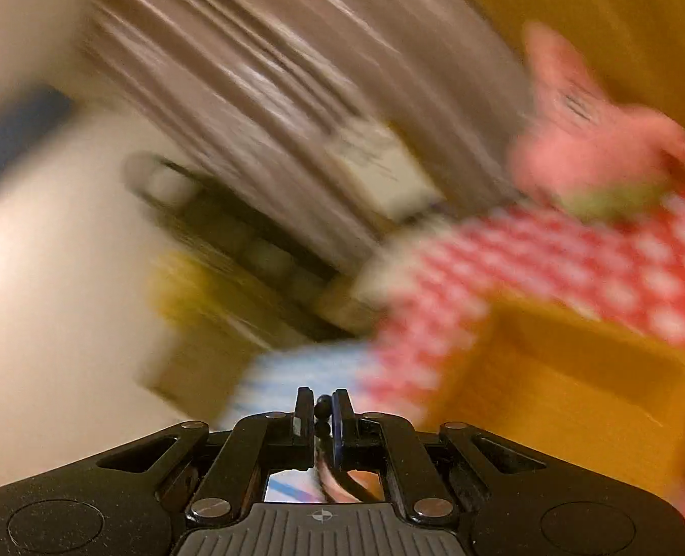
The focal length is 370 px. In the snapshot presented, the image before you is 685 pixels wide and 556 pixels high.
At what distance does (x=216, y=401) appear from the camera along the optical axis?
1.471 meters

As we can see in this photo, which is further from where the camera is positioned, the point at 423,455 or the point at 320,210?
the point at 320,210

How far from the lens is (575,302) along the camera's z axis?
36.9cm

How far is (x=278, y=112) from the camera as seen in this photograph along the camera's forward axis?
161.7cm

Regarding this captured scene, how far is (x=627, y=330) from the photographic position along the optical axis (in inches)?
8.88

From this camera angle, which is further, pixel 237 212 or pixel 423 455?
pixel 237 212

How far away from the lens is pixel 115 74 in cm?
178.6

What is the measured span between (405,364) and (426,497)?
476 mm

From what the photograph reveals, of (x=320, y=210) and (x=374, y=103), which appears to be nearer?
(x=374, y=103)

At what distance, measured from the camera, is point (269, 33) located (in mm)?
1302

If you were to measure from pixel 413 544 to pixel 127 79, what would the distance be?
249.5 centimetres

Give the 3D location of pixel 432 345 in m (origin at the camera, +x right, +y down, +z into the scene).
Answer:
(0.125, 0.092, 0.507)

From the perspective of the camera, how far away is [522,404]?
0.298 meters

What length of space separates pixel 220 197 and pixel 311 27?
1.241m

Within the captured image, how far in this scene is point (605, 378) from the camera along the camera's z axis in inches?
10.01

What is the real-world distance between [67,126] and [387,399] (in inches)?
96.99

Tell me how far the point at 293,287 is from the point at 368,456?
2.210 metres

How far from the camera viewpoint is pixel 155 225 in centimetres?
196.5

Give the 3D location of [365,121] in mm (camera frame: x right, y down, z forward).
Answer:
(97, -631, 1441)

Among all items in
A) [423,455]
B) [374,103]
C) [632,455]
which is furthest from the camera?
[374,103]

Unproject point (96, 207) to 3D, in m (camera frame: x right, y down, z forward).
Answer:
(-1.380, -0.430, 1.793)

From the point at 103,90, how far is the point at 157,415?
2.111 m

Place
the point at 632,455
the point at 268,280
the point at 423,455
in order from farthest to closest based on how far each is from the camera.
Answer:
the point at 268,280 > the point at 632,455 > the point at 423,455
